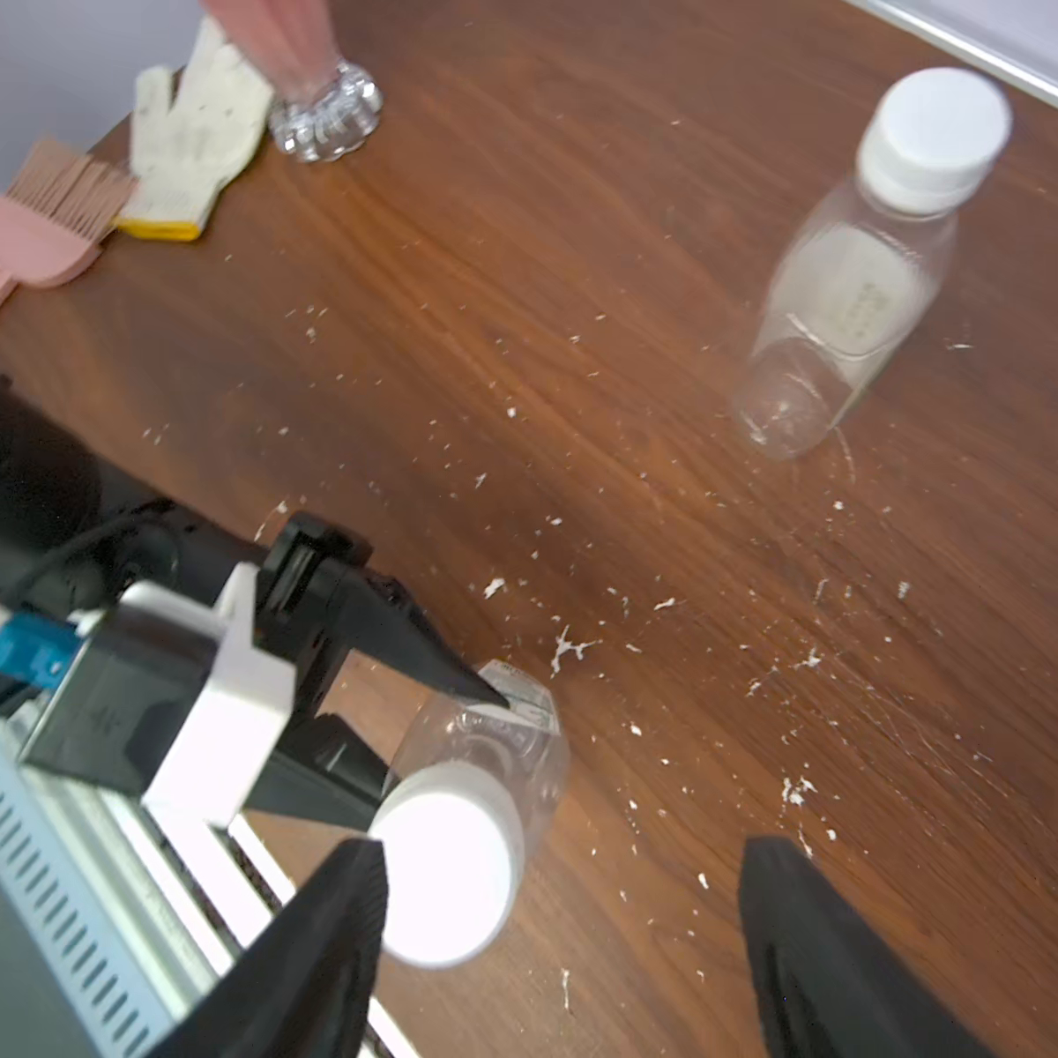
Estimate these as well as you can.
**For the white cap near [934, 141], the stationary target, which direction must the pink brush near [40, 229] be moved horizontally in the image?
(a) left (b) right**
b

**Relative to the pink brush near [40, 229], which way is the plain bottle near [863, 266] in the photo: right or left?
(a) right (b) left**
a

**Camera-relative depth: does the pink brush near [40, 229] move closer or farther to get to the white cap near [934, 141]?
(a) closer (b) farther**
a

